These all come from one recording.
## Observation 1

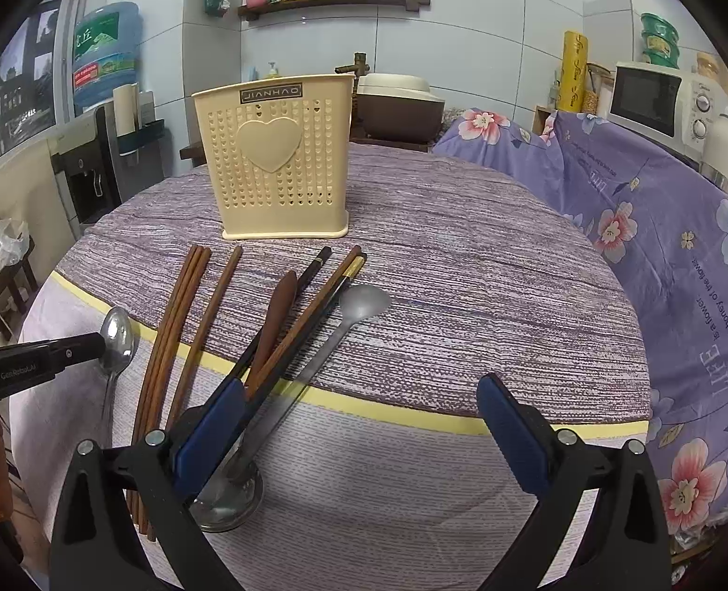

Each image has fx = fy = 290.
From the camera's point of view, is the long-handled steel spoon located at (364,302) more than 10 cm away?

Yes

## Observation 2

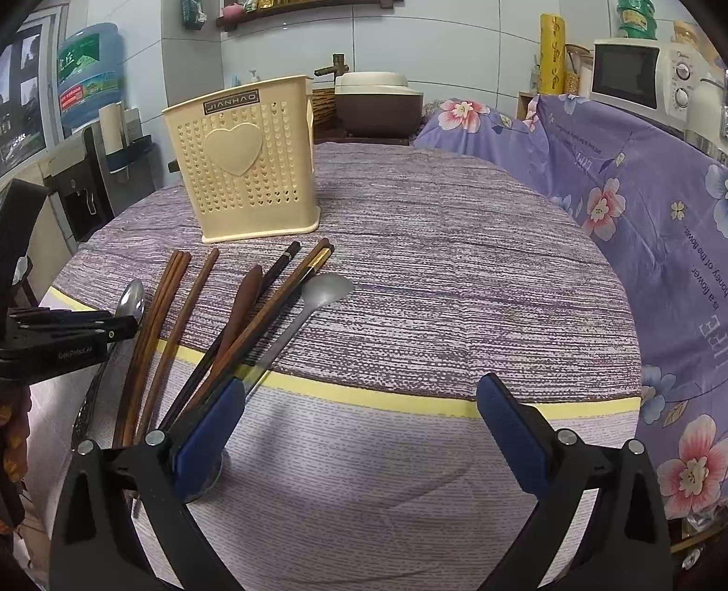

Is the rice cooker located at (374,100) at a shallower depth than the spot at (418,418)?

No

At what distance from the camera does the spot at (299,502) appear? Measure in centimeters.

10.5 cm

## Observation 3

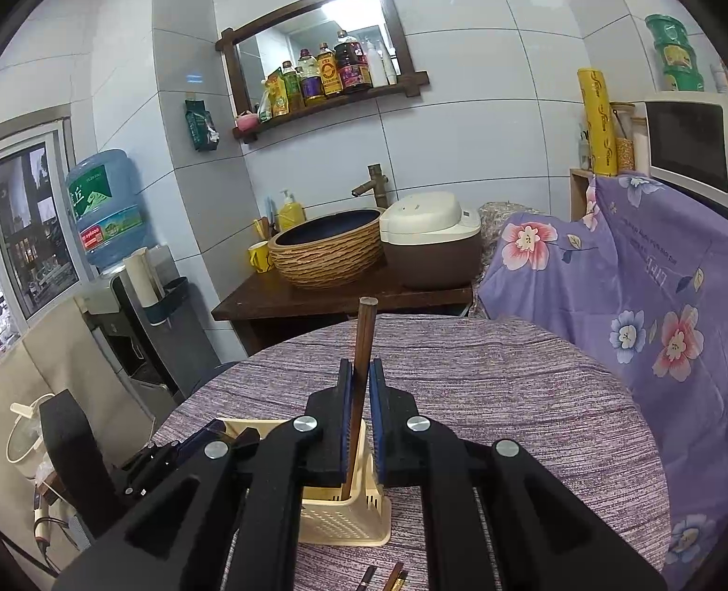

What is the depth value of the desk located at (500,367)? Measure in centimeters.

39.2 cm

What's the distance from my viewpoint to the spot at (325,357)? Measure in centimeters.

52.4 cm

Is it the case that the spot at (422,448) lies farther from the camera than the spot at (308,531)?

No

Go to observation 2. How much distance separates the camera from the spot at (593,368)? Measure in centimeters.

14.7 cm

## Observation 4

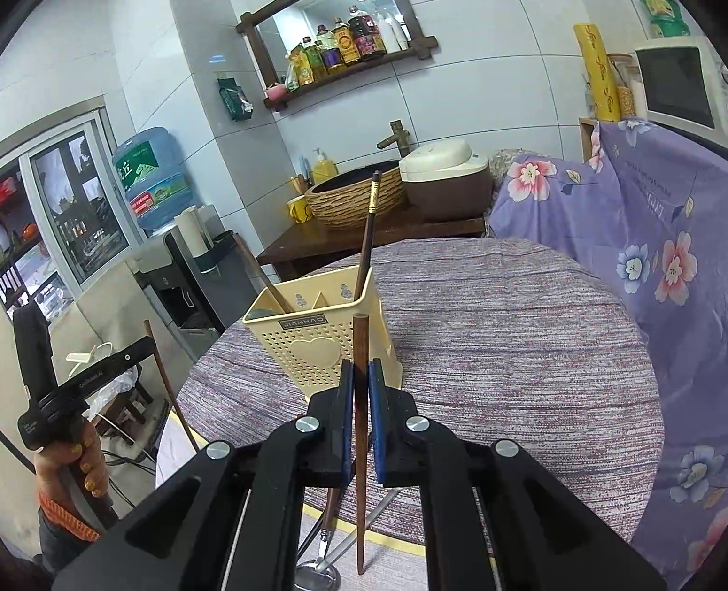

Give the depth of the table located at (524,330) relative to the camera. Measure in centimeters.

34.7 cm

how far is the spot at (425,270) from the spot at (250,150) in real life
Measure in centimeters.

90.5 cm

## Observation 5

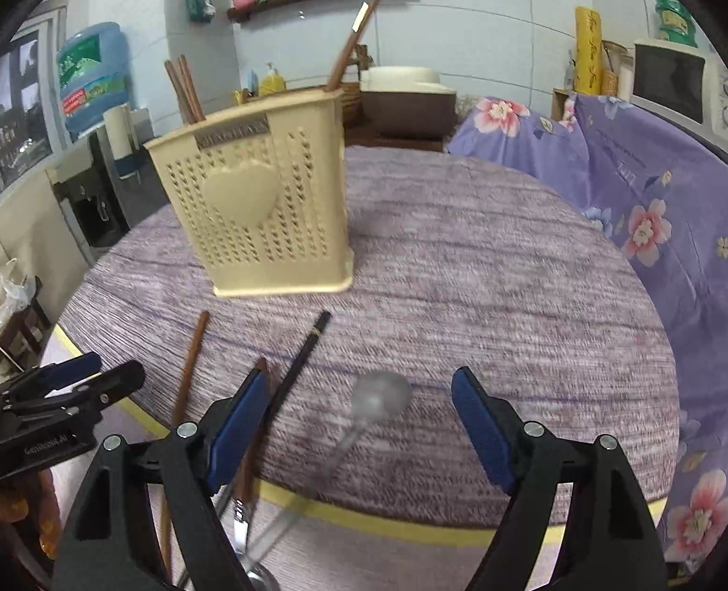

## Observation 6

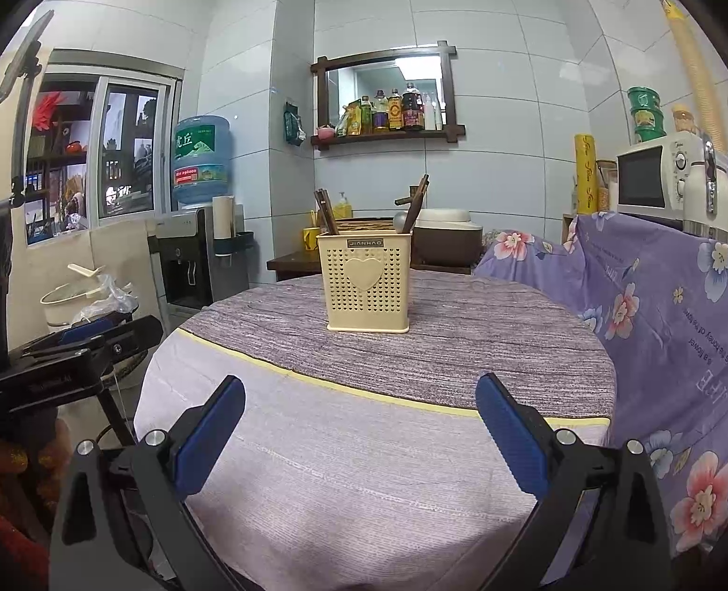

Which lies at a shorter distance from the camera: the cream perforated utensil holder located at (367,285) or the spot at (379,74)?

The cream perforated utensil holder located at (367,285)

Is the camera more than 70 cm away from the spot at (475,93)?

Yes

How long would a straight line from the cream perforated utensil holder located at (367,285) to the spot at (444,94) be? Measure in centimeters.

122.3 cm

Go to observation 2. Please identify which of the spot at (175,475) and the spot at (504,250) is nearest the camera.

The spot at (175,475)

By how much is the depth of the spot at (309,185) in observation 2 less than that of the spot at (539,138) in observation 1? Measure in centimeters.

37.8 cm

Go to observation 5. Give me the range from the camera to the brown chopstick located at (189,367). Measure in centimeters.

18.9 cm

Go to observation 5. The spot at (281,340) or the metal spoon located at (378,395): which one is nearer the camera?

The metal spoon located at (378,395)

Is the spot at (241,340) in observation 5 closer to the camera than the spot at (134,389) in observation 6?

Yes

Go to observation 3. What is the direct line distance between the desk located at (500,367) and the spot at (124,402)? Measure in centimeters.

132.7 cm

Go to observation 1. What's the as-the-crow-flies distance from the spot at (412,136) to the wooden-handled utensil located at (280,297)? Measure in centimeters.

65.8 cm

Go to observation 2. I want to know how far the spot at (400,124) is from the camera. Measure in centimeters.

65.5 cm

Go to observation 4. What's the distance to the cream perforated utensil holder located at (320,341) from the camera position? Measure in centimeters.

29.2 cm

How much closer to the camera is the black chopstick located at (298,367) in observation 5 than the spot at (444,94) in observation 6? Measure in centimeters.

91.6 cm

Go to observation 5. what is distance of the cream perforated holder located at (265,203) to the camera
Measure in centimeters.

18.2 cm

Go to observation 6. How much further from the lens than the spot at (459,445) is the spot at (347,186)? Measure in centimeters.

120.6 cm

